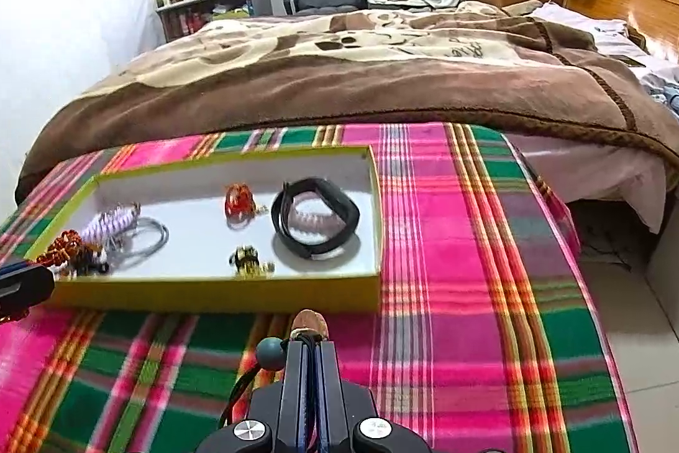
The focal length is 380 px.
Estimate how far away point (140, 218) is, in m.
0.323
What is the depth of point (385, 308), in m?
0.222
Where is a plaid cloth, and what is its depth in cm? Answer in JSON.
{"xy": [483, 346], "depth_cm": 18.9}
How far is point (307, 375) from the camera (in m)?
0.106
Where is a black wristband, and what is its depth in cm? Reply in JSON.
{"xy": [325, 189], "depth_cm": 27.1}
